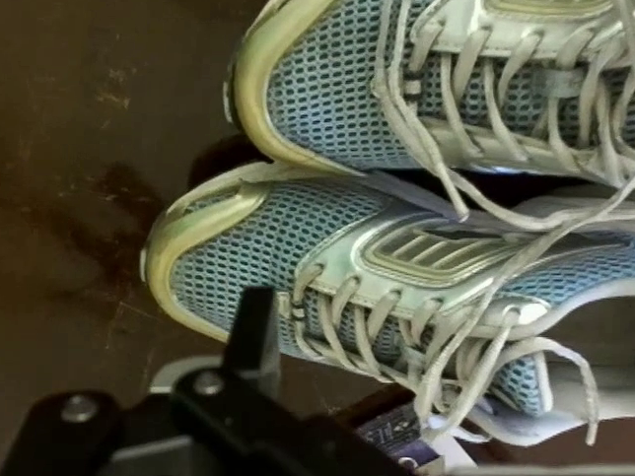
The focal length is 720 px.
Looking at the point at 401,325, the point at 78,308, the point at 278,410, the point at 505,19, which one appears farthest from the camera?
the point at 78,308

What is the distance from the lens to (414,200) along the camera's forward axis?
297 mm

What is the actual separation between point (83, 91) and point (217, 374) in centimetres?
26.2

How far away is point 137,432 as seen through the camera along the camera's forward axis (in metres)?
0.11

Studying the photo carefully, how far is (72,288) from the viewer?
403 millimetres

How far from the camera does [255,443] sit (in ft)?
0.31

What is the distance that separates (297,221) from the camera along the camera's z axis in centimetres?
30.3

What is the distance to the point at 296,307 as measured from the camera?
30.4 centimetres

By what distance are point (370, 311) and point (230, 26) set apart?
0.467ft

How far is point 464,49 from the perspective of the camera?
23.8cm

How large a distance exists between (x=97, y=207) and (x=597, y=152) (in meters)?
0.25

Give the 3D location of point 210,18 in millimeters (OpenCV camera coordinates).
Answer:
(-48, -98, 322)

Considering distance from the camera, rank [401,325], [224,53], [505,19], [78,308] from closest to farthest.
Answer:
[505,19], [401,325], [224,53], [78,308]

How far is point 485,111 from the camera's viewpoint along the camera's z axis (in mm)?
248

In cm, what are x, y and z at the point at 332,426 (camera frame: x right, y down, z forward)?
(0.2, 2.5, 9.8)

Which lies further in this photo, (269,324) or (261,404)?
(269,324)

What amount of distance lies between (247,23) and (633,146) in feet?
0.58

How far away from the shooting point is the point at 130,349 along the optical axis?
42.1 cm

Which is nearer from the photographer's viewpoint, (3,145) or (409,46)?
(409,46)

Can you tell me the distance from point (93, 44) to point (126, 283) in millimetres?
131

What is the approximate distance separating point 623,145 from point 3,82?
0.911 ft

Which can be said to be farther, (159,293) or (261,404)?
(159,293)

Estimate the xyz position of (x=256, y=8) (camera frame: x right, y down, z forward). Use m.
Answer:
(-0.027, -0.102, 0.318)
